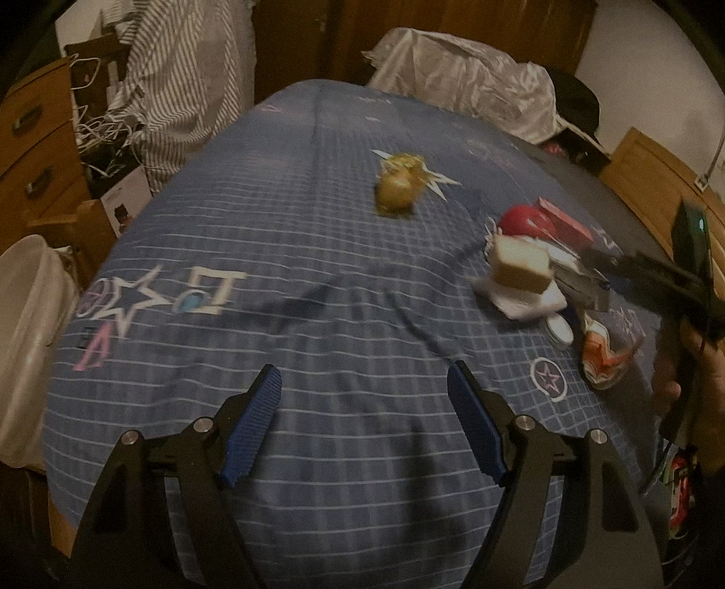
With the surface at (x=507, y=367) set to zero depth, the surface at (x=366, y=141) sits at 233 mm.
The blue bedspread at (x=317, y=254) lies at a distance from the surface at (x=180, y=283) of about 104 mm.
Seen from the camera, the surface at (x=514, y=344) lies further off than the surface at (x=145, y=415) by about 94 mm.
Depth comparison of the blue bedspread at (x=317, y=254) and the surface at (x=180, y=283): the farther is the blue bedspread at (x=317, y=254).
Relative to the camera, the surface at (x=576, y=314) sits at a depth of 230 mm.
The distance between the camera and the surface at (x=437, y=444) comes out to 135 mm.
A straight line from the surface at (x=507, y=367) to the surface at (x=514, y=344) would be 24 mm long.
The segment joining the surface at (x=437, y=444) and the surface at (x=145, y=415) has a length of 156 mm.
